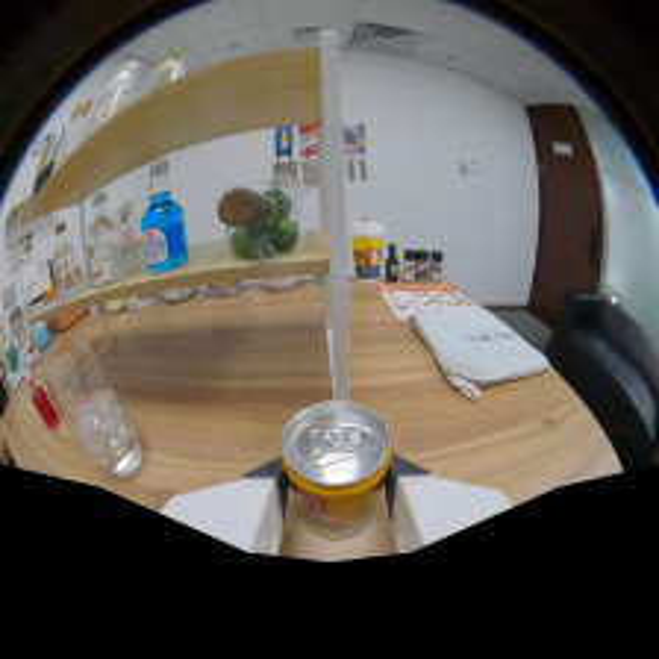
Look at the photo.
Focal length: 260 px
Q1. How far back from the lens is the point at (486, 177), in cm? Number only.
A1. 166.1

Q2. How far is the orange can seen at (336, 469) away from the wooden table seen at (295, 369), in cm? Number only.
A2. 22.7

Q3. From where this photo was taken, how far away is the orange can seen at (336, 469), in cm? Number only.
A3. 10.3

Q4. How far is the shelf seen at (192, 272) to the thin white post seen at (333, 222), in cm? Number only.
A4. 10.4

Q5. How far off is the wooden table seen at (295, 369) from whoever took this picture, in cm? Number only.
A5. 32.5

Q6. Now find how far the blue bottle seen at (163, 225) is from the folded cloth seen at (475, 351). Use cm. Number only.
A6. 37.8

